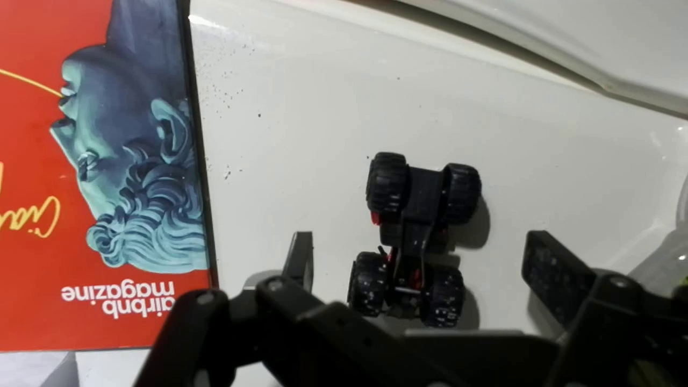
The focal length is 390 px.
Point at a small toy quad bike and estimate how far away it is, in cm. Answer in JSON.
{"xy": [421, 200], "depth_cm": 19.1}
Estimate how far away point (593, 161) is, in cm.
22.6
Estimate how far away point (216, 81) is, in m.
0.220
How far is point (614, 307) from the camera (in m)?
0.097
